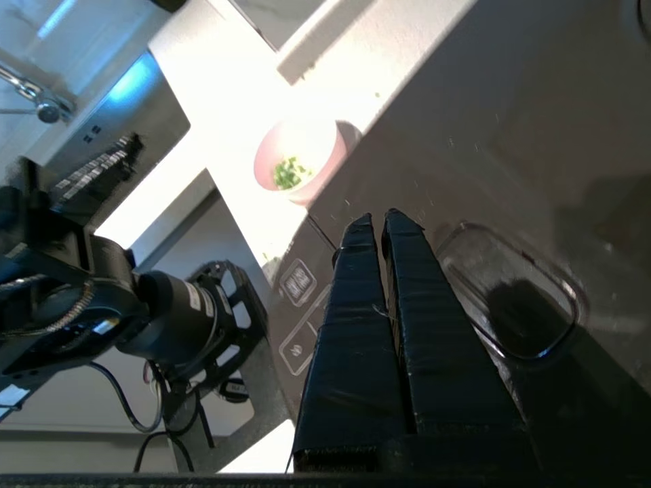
lens-to-rectangular button @ [299, 282] distance - 23 cm
the point at [276, 413] z-depth - 43 cm
